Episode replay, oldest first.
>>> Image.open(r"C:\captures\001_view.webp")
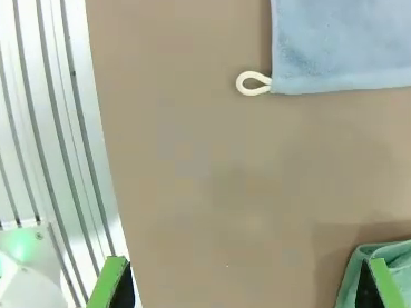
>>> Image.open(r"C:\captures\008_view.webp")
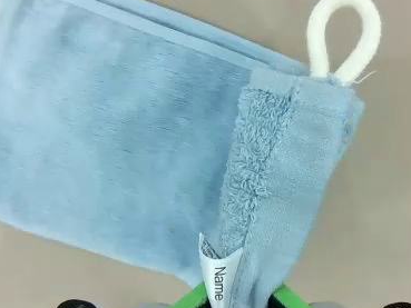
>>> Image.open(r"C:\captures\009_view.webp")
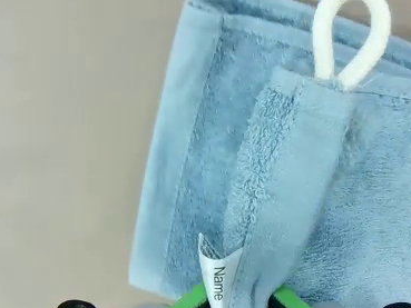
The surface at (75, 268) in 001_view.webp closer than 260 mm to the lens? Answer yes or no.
No.
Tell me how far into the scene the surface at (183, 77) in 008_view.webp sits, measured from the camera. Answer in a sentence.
The surface at (183, 77) in 008_view.webp appears at a camera distance of 245 mm.
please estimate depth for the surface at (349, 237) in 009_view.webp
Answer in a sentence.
The distance between the camera and the surface at (349, 237) in 009_view.webp comes out to 165 mm.
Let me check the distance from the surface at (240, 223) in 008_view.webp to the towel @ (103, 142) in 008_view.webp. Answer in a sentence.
The direct distance between the surface at (240, 223) in 008_view.webp and the towel @ (103, 142) in 008_view.webp works out to 158 mm.
